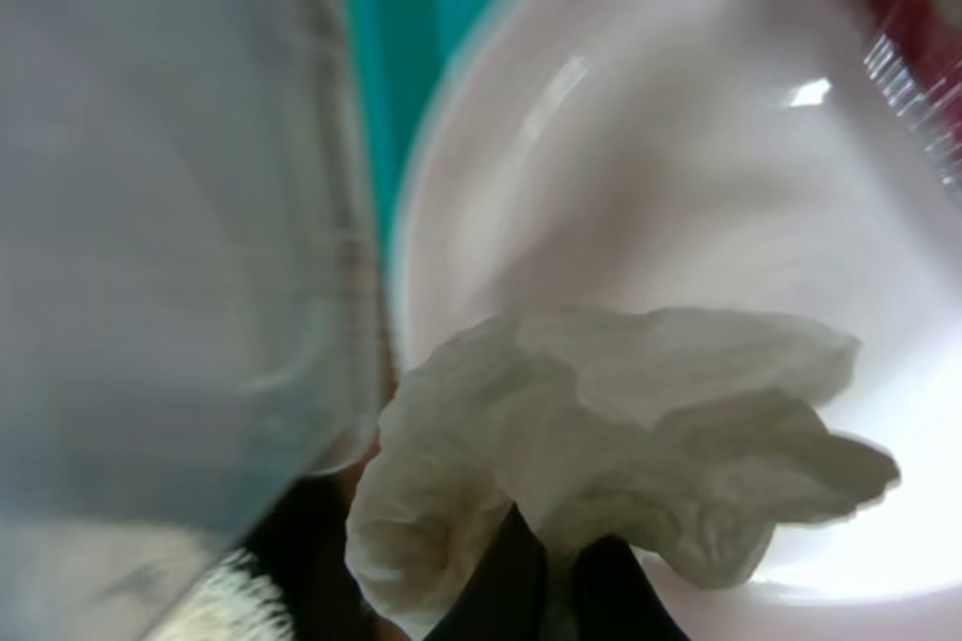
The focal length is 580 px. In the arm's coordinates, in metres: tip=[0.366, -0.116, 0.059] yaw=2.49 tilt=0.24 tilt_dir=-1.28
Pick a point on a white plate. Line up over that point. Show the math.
White plate: pixel (672, 162)
Spot straight below the gripper: (601, 387)
Error right in the image ≈ 0.015 m
Error up in the image ≈ 0.057 m
Image right, in the arm's axes = (cos(yaw), sin(yaw)) = (cos(2.49), sin(2.49)) = (-0.795, 0.606)
Image up, in the arm's axes = (-sin(yaw), cos(yaw)) = (-0.606, -0.795)
Move = error right * image right + error up * image up = 0.015 * (-0.795, 0.606) + 0.057 * (-0.606, -0.795) = (-0.046, -0.036) m
New position = tip + move = (0.366, -0.116) + (-0.046, -0.036) = (0.320, -0.152) m
Length of the move = sqrt((-0.046)^2 + (-0.036)^2) = 0.058 m
Lined up to begin with (within 0.02 m)? 0.058 >= 0.02, so no
